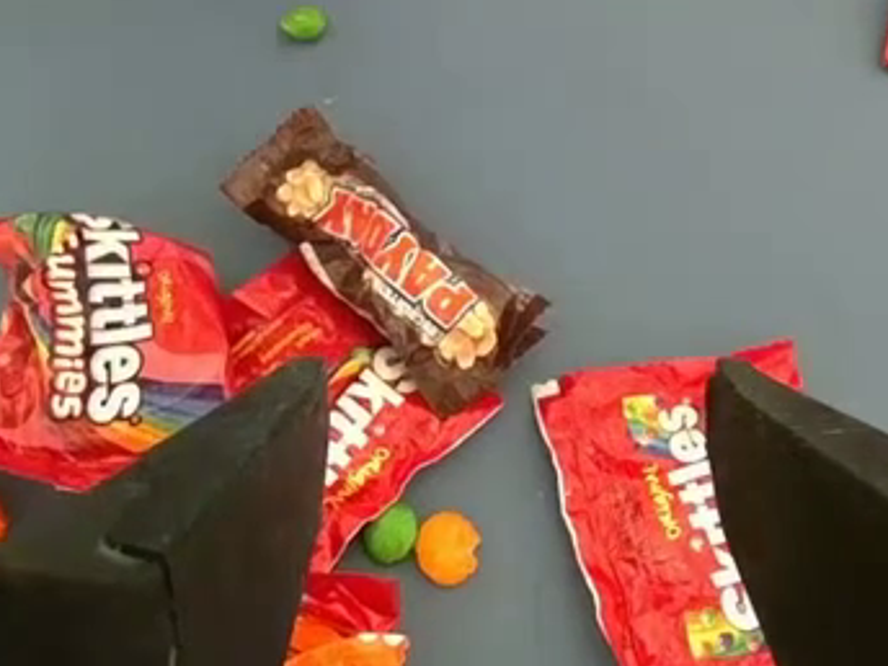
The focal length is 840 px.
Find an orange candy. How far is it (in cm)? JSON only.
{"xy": [450, 538], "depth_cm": 20.1}
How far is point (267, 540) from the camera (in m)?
0.077
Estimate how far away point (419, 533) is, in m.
0.205
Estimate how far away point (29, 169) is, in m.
0.254
